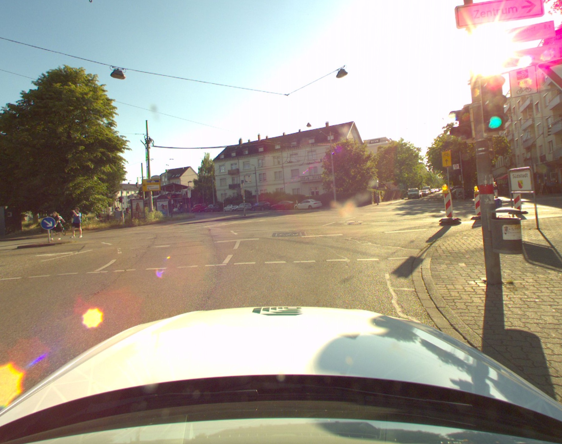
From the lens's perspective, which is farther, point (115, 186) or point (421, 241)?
point (115, 186)

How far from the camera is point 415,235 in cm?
1000

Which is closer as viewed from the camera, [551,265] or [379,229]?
[551,265]

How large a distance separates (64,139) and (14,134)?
4126 millimetres

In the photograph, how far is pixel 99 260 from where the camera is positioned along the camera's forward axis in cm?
876

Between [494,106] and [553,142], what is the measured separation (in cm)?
4219

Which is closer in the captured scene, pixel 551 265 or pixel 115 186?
pixel 551 265

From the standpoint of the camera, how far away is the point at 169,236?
45.3ft

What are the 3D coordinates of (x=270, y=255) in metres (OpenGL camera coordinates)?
(-0.30, -0.84, -7.77)

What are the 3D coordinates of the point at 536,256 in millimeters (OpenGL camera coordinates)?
(4922, -635, -6004)

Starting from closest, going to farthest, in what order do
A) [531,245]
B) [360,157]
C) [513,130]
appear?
[531,245] → [360,157] → [513,130]

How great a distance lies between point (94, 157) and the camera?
91.0 feet

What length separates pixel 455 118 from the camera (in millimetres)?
5067

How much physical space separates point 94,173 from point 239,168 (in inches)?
1859

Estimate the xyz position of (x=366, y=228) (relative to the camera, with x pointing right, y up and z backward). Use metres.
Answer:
(3.47, -0.24, -12.40)

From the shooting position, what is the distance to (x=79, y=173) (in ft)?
92.0

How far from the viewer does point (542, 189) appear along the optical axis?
3188 centimetres

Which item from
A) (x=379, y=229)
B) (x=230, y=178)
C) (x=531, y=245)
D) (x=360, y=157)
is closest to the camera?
(x=531, y=245)

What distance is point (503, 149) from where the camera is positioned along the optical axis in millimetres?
33360

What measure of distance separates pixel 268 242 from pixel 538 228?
795 cm

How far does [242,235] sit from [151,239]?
4375 millimetres

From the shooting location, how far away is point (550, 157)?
35.6 m

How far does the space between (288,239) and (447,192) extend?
48.5 m
